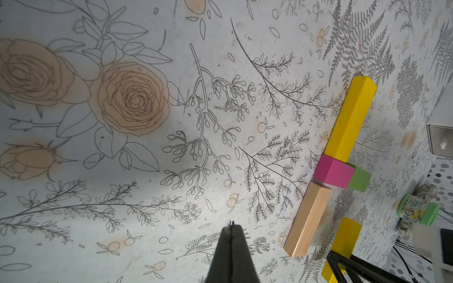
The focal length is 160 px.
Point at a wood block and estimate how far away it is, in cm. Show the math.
Location: (318, 193)
Edges: (292, 257), (322, 184)
Apparent size = sqrt((322 - 292)^2 + (257 - 184)^2) = 79 px
Physical size ≈ 9.7 cm
Depth = focal length * physical size / apparent size = 160 * 9.7 / 79 = 19.6 cm
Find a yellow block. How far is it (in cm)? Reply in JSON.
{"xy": [362, 89], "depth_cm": 17.8}
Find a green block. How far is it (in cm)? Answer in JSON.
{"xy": [361, 178], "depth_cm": 24.4}
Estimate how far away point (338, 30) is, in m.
0.157
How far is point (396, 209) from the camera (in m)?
0.460
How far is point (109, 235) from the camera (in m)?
0.105
